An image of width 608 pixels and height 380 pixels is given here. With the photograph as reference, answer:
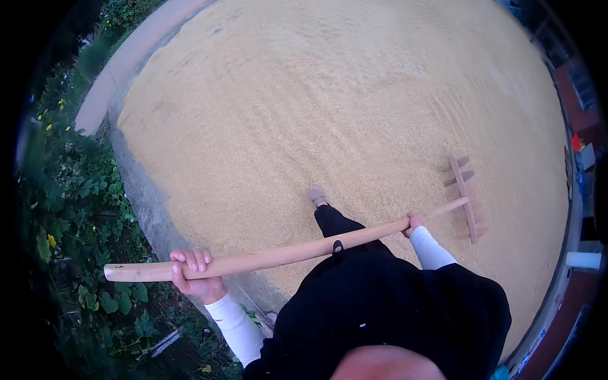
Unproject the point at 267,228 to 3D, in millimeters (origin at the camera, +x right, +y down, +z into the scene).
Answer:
(-298, 232, 1258)

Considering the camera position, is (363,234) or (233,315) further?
(363,234)

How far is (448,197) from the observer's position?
1.209 meters

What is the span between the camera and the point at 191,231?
1287mm

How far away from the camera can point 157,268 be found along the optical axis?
0.223m

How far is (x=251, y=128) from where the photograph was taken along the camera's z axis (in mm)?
1360

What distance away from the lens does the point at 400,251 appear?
1244mm

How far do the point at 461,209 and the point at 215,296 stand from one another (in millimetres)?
1676

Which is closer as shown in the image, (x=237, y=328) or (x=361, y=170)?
(x=237, y=328)

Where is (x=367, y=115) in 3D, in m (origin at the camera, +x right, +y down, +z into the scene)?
(0.408, -0.583, 1.329)

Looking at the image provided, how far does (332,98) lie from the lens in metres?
1.375

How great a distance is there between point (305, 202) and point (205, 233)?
2.580ft

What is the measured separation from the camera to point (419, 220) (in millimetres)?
551

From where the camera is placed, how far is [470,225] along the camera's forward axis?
1044 mm

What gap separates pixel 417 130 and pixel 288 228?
121.5 cm

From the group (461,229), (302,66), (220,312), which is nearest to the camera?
(220,312)

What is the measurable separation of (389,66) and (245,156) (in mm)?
1481

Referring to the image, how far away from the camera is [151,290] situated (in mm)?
1407

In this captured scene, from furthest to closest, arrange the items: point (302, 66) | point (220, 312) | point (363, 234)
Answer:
point (302, 66), point (363, 234), point (220, 312)

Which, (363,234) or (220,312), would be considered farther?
(363,234)

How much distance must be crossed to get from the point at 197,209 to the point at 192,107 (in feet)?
3.303

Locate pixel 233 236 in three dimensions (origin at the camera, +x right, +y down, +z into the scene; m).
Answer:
(-0.561, 0.296, 1.274)

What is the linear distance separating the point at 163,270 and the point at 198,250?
2.92 inches
